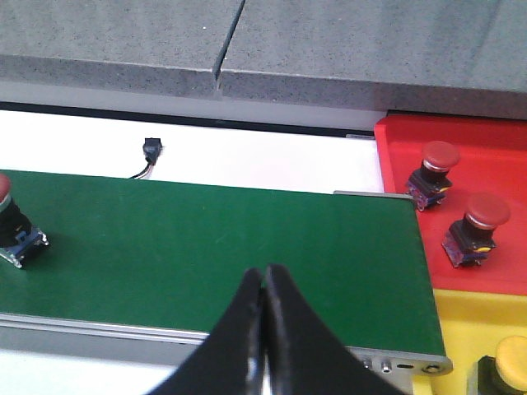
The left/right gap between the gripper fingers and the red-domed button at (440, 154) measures 0.179 m right.
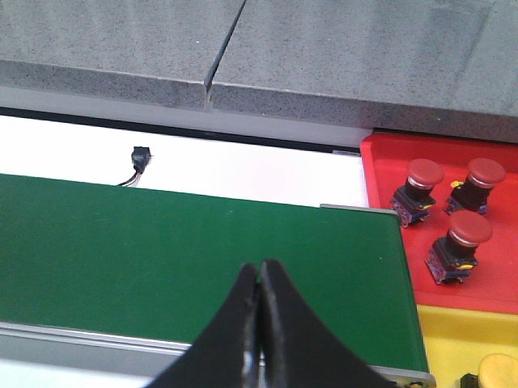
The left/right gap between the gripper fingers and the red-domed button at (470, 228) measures 0.191 m right.
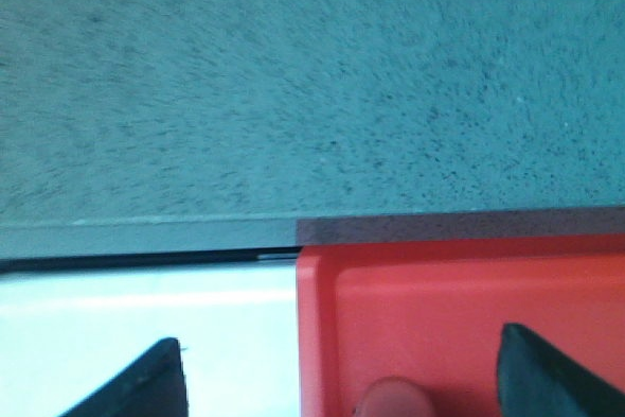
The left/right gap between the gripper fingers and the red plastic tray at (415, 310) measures 0.048 m right.
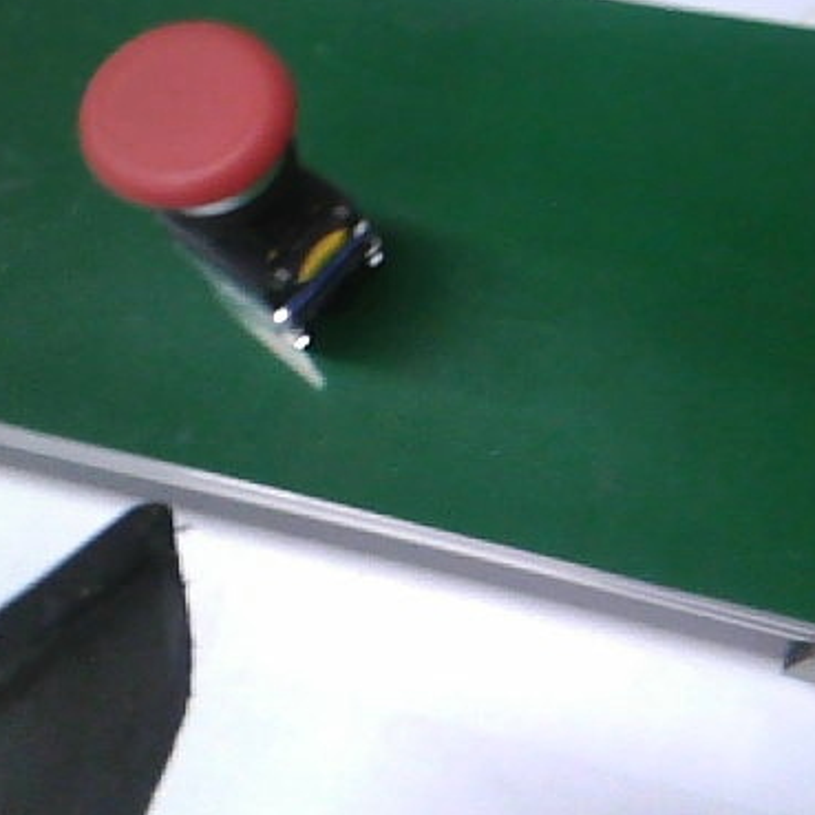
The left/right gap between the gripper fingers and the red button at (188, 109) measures 0.061 m left.
